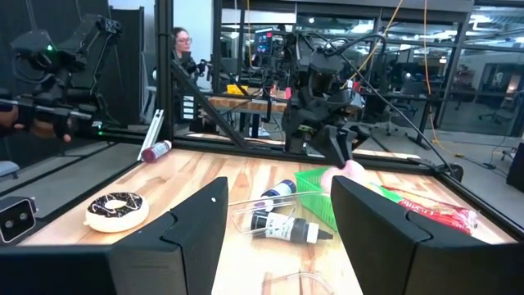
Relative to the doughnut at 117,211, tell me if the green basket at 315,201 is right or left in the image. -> right
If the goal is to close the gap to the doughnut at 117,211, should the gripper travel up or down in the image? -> down
